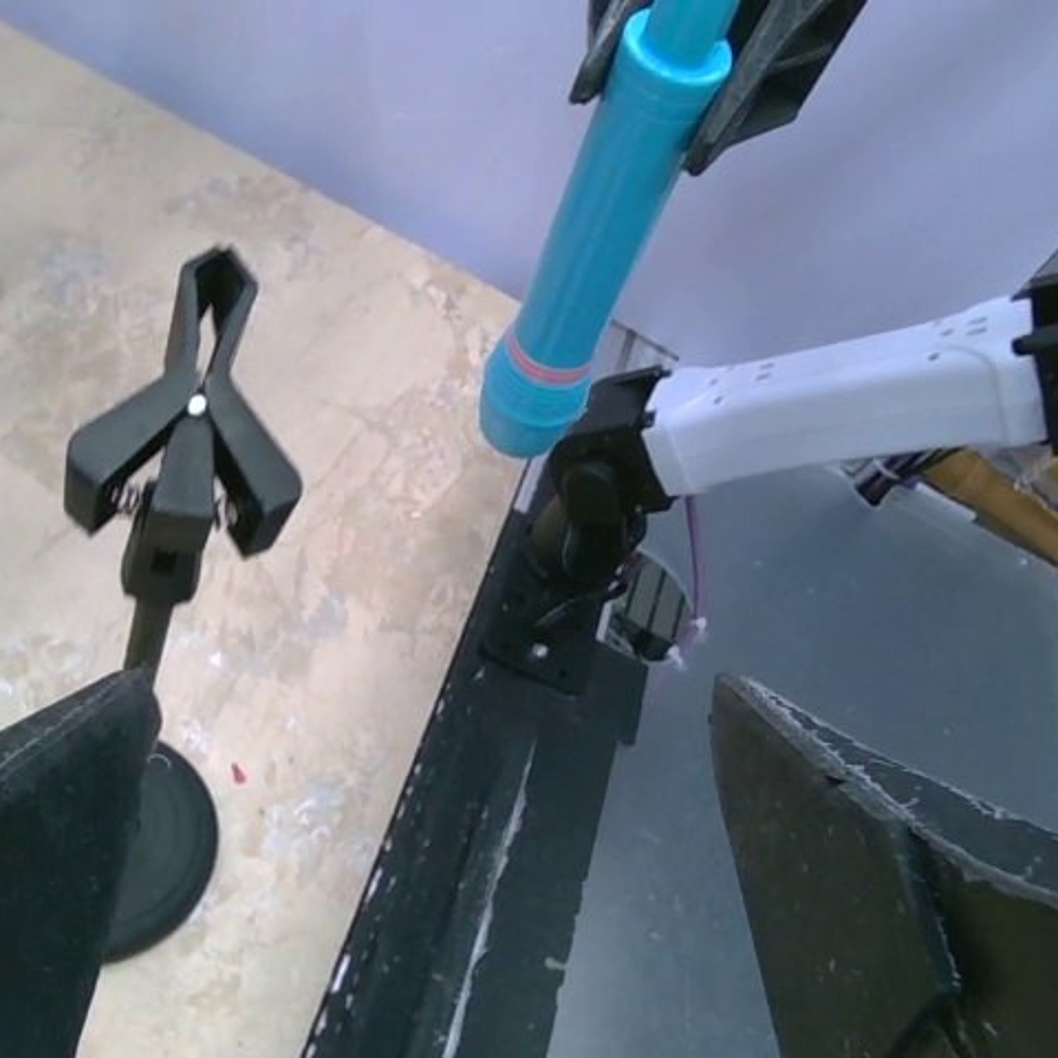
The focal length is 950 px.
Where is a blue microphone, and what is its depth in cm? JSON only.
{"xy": [671, 67], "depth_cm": 25.9}
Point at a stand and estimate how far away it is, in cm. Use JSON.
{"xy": [184, 419], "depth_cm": 21.7}
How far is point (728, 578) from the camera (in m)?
0.71
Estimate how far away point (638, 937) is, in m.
0.52
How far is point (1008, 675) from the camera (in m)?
0.78
